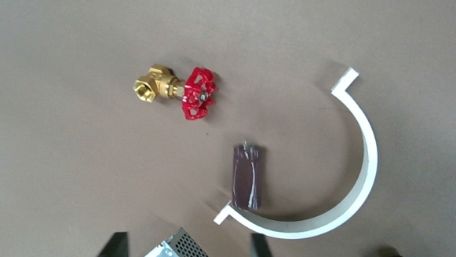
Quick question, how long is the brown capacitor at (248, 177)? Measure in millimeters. 66
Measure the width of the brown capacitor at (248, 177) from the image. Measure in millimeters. 32
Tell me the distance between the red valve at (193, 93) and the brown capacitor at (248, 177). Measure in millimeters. 99
